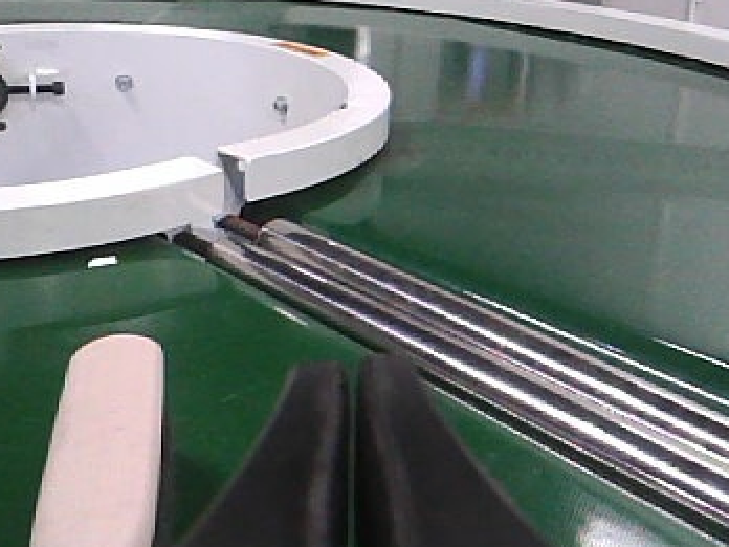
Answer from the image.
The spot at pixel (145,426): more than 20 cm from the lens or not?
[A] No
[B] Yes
B
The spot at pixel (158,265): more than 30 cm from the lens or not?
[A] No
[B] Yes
B
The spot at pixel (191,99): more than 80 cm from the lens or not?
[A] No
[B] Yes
B
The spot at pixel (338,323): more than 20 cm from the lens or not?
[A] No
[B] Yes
B
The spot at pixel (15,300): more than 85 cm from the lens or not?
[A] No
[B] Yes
A
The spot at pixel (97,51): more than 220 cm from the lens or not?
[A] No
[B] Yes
A
